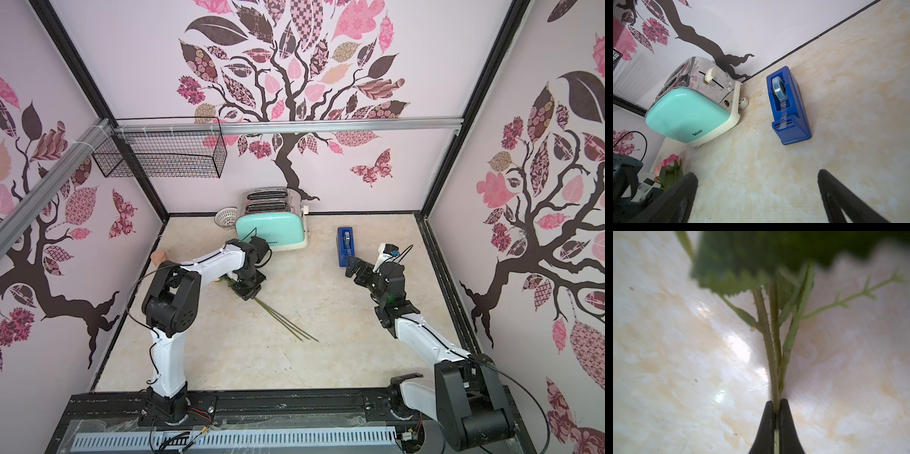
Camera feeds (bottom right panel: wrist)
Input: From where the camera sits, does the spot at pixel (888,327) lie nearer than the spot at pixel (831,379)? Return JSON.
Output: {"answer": true}
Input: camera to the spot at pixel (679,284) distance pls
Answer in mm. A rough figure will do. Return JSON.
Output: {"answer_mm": 75}
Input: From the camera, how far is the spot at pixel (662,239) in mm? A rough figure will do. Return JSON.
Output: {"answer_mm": 67}
